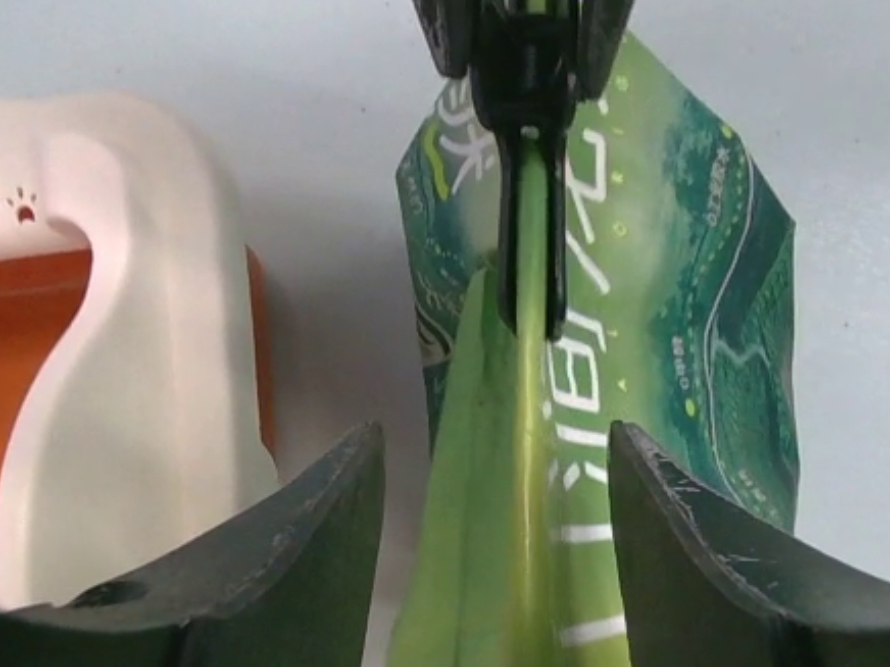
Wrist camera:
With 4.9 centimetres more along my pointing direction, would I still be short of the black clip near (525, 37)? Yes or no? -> yes
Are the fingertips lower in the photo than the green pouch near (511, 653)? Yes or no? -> no
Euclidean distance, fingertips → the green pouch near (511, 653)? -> 4.0 centimetres
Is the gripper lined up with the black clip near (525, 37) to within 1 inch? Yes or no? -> no
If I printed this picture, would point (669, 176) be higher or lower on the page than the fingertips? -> higher
